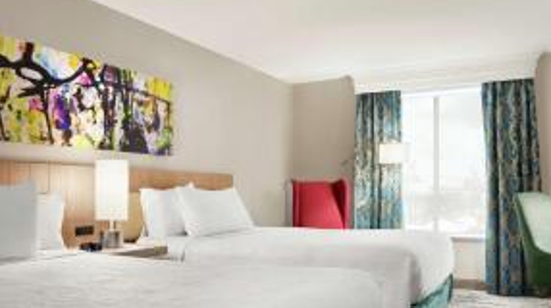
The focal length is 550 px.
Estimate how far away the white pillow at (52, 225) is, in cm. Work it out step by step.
Opposite edges: (50, 193), (51, 250)
True size ≈ 34.8 cm
Size in pixels = √((51 - 50)² + (250 - 193)²) = 57 px
Distance = focal length × true size / size in pixels = 550 × 34.8 / 57 = 335.8 cm
